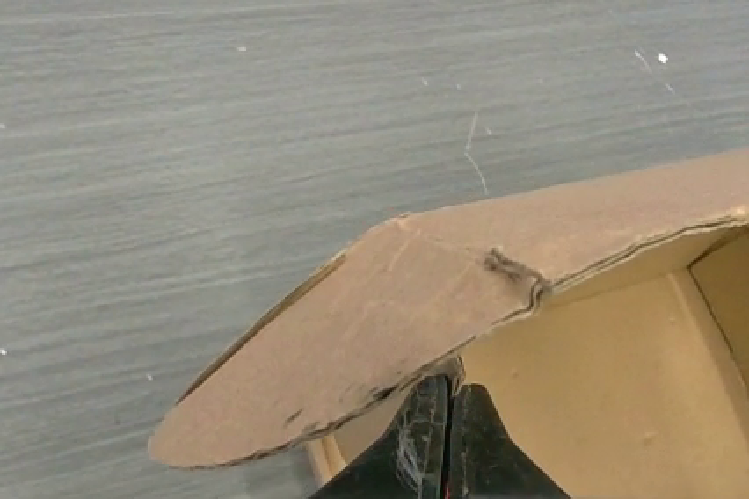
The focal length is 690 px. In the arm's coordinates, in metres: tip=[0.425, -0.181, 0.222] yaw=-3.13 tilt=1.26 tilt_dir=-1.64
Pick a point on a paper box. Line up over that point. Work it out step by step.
Paper box: at (628, 310)
Where the gripper would land: (335, 493)
Gap right in the picture ≈ 0.162 m
Gap up in the picture ≈ 0.109 m
Picture right, in the arm's axes = (cos(yaw), sin(yaw)) = (cos(-3.13), sin(-3.13)) = (-1.000, -0.012)
Picture up, in the arm's axes = (-sin(yaw), cos(yaw)) = (0.012, -1.000)
Move = gap right × picture right + gap up × picture up = 0.162 × (-1.000, -0.012) + 0.109 × (0.012, -1.000) = (-0.161, -0.111) m
Goal = tip + move = (0.425, -0.181) + (-0.161, -0.111) = (0.264, -0.292) m
Length of the move = √((-0.161)² + (-0.111)²) = 0.196 m
Lined up already (within 0.02 m)? 0.196 ≥ 0.02, so no
